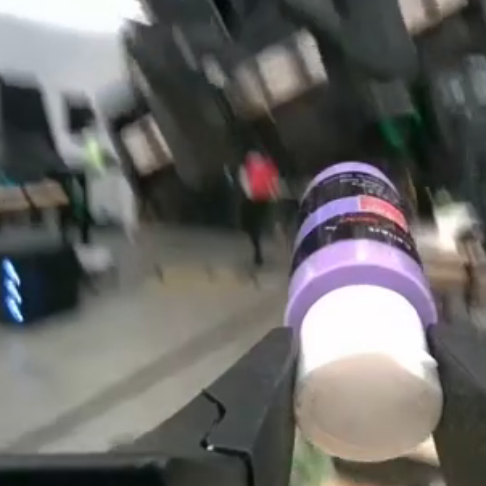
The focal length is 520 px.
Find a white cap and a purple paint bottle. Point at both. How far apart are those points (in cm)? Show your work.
White cap: pixel (369, 393), depth ≈ 8.9 cm
Purple paint bottle: pixel (362, 304), depth ≈ 9.7 cm
Offset across the image ≈ 1.4 cm
Depth offset = 9.7 - 8.9 = 0.8 cm
Distance = sqrt(offset across the image^2 + depth offset^2) = sqrt(1.4^2 + 0.8^2) = 1.6 cm
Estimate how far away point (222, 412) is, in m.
0.068
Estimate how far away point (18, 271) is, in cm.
342.4
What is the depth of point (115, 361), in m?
3.073
